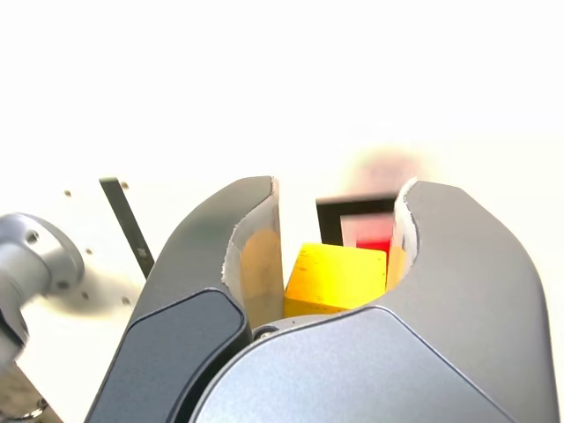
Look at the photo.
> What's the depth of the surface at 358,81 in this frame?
The camera is 23.0 cm from the surface at 358,81.
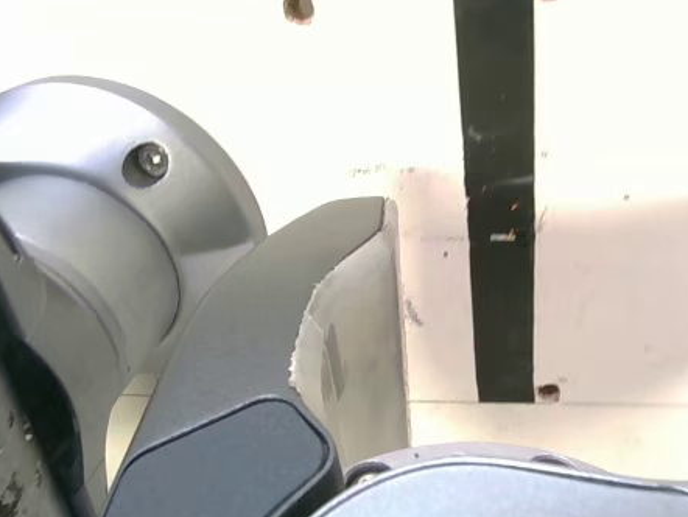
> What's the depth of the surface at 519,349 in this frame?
The camera is 20.4 cm from the surface at 519,349.
